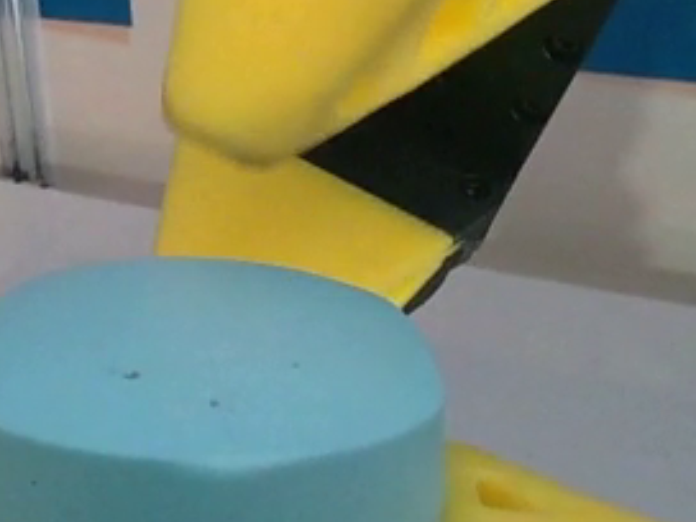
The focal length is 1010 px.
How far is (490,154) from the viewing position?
195mm

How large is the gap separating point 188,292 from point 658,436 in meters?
0.529

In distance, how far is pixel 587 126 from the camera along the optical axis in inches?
29.01

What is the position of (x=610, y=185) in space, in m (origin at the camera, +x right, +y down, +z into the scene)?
(0.182, -0.056, 0.751)

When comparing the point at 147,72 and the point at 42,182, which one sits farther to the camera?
the point at 42,182

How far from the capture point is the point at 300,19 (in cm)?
10.3

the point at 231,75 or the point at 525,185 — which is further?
the point at 525,185

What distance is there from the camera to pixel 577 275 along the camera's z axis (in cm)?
79.2

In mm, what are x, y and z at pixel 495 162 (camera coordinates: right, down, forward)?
(27, -19, 196)

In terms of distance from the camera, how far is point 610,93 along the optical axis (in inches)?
28.33

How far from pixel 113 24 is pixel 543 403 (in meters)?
0.476

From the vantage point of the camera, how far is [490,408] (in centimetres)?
59.9

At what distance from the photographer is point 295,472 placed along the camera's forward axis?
6.3 centimetres

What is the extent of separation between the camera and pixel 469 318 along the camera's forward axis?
0.676 meters

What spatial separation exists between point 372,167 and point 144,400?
0.129 meters

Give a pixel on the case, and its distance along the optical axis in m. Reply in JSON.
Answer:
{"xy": [182, 518], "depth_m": 0.061}

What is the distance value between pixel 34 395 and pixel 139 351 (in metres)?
0.011
